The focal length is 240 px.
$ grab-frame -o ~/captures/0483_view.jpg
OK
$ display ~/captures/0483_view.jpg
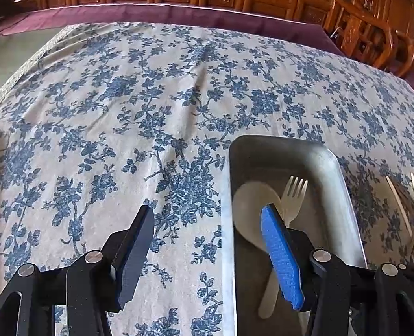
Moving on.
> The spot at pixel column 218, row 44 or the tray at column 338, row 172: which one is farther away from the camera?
the spot at pixel column 218, row 44
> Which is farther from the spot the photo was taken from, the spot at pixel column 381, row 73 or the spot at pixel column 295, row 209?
the spot at pixel column 381, row 73
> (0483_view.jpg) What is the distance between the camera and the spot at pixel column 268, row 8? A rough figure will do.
969 mm
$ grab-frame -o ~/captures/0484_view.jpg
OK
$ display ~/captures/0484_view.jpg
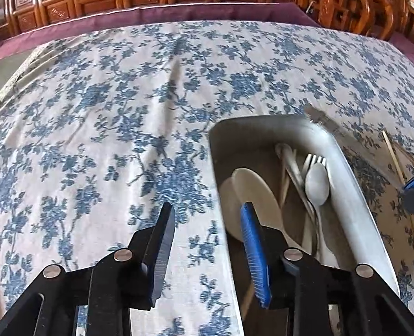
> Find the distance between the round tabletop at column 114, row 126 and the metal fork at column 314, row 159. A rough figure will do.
237 mm
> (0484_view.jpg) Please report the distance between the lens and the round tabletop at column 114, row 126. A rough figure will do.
288 mm
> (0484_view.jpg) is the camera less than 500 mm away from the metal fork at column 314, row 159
yes
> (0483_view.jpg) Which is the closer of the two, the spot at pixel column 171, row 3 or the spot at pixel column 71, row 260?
the spot at pixel column 71, row 260
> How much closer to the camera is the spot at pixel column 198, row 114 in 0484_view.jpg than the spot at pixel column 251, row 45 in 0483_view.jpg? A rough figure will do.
187 mm
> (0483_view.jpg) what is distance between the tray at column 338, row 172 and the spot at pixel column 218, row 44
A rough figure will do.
378 mm
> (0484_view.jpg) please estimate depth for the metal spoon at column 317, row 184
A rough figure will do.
217 mm
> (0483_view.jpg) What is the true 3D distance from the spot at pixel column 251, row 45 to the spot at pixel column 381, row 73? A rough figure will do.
433 mm
